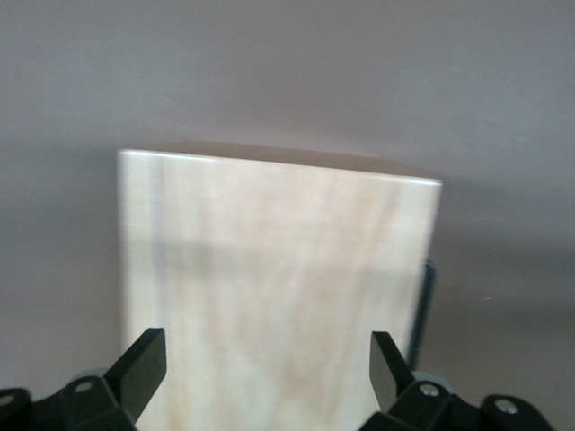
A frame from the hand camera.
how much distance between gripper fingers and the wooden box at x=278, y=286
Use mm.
Approximately 140 millimeters.
